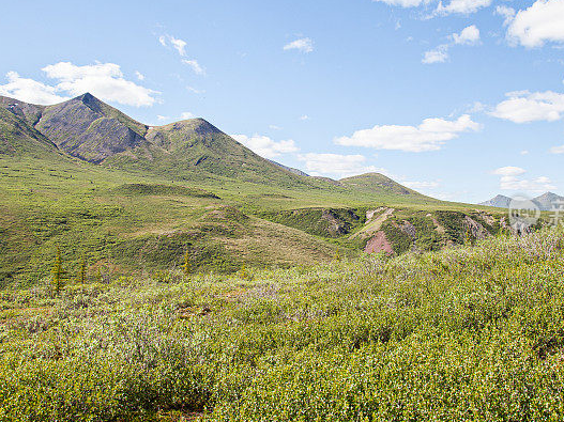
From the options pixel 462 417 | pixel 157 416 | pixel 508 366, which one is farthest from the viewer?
pixel 157 416

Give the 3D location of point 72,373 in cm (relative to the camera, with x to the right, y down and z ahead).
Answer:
(-891, 707, 1590)

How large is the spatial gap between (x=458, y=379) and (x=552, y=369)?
128 inches

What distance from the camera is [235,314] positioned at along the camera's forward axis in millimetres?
28451

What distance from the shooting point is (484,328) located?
1760 cm

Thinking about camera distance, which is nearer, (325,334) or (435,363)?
(435,363)

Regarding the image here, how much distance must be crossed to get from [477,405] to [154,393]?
1373 centimetres

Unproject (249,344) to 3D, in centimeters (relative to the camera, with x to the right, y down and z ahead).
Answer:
(-180, 814, 2109)

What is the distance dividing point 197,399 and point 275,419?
730 centimetres

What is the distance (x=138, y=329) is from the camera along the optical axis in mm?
22967

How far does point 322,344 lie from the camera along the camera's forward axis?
19885mm

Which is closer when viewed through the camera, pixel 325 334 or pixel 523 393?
pixel 523 393

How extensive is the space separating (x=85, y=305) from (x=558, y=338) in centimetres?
4343

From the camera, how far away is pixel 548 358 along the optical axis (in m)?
12.7

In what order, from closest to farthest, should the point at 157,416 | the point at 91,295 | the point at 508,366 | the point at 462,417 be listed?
the point at 462,417, the point at 508,366, the point at 157,416, the point at 91,295

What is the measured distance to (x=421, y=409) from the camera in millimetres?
10346

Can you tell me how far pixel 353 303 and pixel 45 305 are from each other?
43161 mm

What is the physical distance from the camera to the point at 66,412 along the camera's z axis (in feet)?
45.0

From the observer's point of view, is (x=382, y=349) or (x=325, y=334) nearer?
(x=382, y=349)

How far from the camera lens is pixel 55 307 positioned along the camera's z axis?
131ft

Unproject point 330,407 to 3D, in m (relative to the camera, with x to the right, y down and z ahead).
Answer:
(1.68, 6.66, 11.43)

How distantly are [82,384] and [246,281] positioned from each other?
35.9m

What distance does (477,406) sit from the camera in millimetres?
10189
